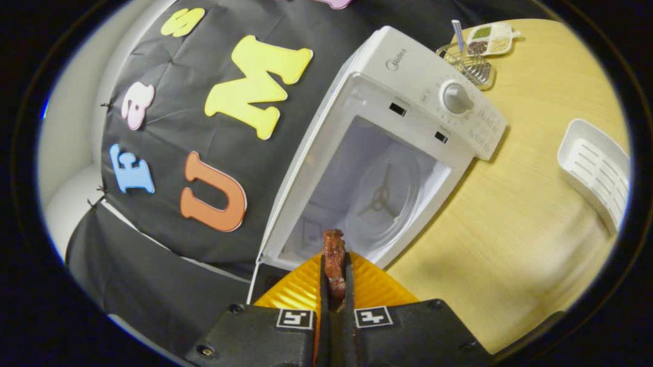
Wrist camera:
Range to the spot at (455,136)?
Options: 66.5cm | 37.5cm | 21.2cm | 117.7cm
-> 21.2cm
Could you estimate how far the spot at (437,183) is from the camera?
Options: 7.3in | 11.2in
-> 11.2in
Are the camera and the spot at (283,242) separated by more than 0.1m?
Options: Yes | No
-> Yes
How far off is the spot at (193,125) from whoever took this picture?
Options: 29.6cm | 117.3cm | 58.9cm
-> 58.9cm
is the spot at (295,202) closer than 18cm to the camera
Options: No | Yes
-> No
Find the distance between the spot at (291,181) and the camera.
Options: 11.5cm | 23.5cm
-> 23.5cm
